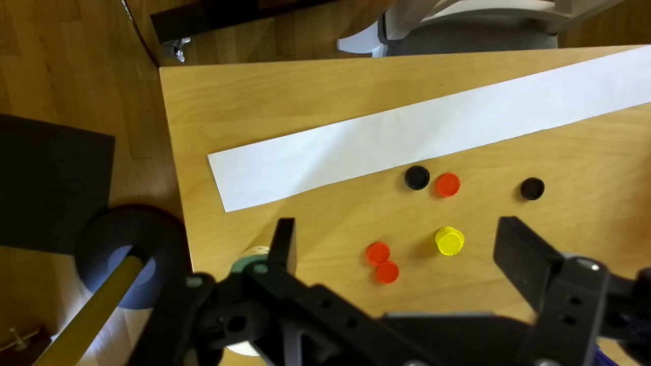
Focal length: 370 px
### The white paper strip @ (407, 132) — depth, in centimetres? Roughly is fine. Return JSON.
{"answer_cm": 47}

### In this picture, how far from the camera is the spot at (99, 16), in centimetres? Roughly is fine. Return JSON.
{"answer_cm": 107}

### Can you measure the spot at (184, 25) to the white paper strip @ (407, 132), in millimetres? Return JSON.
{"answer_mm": 854}

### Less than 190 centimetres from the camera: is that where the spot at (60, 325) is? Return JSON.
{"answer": true}

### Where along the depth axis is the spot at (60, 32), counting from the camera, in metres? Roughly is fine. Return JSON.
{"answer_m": 1.07}

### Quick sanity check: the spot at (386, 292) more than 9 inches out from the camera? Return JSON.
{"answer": true}

